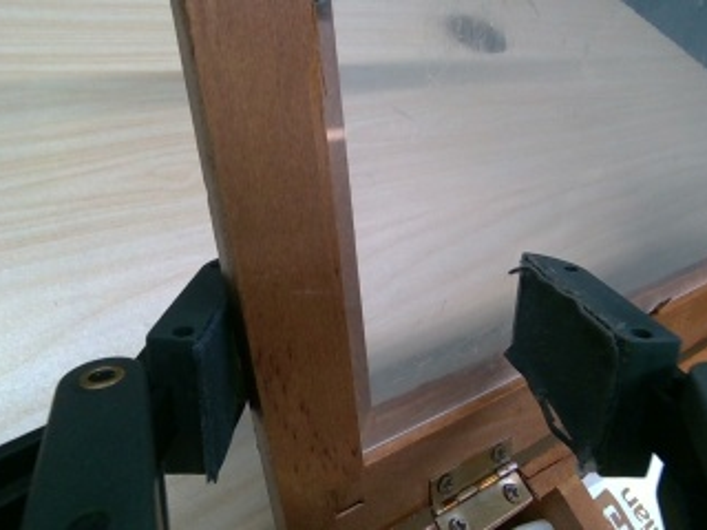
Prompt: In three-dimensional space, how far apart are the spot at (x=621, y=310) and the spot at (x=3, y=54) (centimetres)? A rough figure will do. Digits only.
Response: 25

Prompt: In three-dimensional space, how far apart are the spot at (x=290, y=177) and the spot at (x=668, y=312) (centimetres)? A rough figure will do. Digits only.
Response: 12

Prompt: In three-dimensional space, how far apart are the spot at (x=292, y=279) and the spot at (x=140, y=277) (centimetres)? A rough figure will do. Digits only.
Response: 12

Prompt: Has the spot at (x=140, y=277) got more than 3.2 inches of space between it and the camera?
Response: Yes

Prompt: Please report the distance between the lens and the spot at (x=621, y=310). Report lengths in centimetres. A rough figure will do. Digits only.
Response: 8

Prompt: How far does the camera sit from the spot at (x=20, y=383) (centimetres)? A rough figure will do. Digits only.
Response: 14

